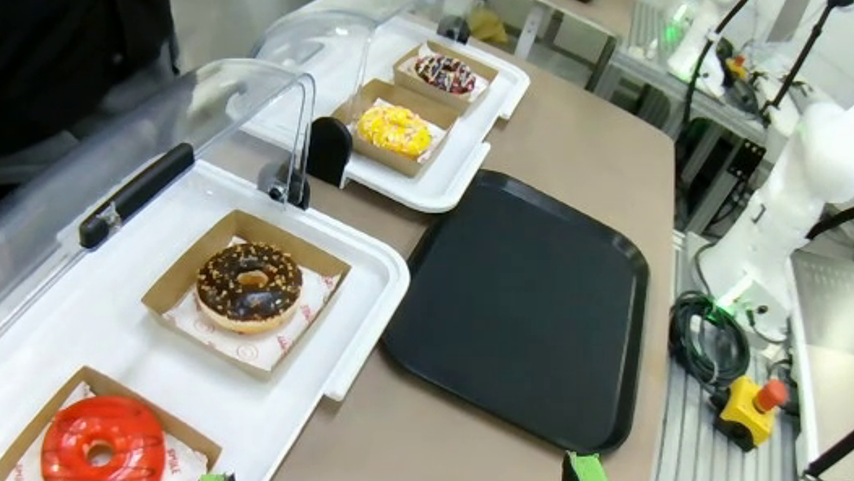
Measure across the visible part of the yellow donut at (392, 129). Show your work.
True size ~ 8.8 cm
Edge pixels: (361, 117), (429, 140)
Size in pixels = sqrt((429 - 361)**2 + (140 - 117)**2) = 72 px
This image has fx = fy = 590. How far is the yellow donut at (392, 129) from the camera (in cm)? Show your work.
Distance from the camera = focal length * true size / size in pixels = 590 * 8.8 / 72 = 72.1 cm
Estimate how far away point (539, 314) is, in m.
0.599
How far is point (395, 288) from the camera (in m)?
0.548
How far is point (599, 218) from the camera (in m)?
0.738
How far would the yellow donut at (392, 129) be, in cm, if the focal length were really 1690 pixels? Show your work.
Distance from the camera = focal length * true size / size in pixels = 1690 * 8.8 / 72 = 206.6 cm
